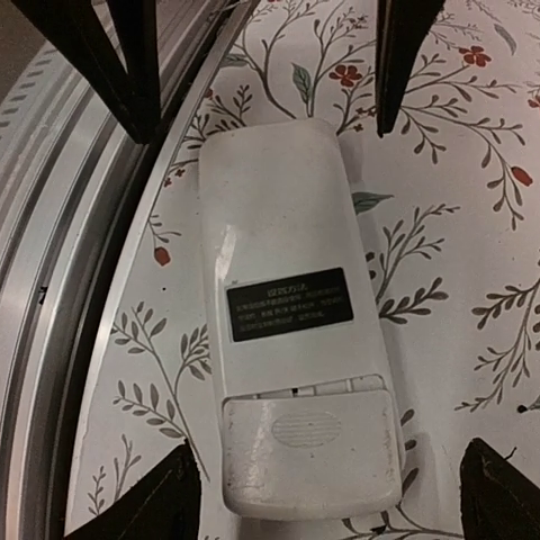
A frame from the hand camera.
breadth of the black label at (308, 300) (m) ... 0.016
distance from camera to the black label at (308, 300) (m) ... 0.116
